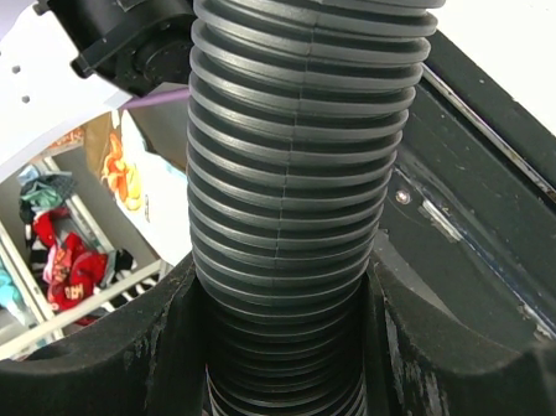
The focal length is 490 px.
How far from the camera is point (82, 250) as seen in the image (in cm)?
186.3

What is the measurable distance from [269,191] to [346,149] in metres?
0.017

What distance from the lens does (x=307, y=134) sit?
0.088m

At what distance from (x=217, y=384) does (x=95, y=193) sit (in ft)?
6.708

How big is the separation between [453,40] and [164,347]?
24.6 cm

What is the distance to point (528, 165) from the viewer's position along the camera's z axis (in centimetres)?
27.0

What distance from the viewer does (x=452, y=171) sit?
30.9 centimetres

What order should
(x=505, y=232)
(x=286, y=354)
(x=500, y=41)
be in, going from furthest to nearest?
(x=505, y=232) > (x=500, y=41) > (x=286, y=354)

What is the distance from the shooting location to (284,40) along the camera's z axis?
0.080m

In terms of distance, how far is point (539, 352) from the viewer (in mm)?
38

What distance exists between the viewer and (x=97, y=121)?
0.665 metres

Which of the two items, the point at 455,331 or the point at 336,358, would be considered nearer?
the point at 455,331

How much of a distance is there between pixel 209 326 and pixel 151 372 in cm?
3.3

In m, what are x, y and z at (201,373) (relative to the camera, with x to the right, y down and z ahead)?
(-0.019, 0.040, 0.121)

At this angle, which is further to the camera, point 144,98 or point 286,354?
point 144,98

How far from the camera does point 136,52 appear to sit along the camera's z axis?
0.944 feet

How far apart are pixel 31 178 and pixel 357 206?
2155 millimetres

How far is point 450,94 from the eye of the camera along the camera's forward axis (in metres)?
0.289

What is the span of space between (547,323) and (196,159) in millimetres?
291

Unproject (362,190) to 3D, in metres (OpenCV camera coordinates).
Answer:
(0.017, -0.004, 0.098)

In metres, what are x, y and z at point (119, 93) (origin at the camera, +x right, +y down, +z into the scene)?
(-0.101, -0.073, 0.313)

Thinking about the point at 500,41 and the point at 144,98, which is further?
the point at 144,98

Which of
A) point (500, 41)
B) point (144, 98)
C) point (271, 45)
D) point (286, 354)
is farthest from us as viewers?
point (144, 98)
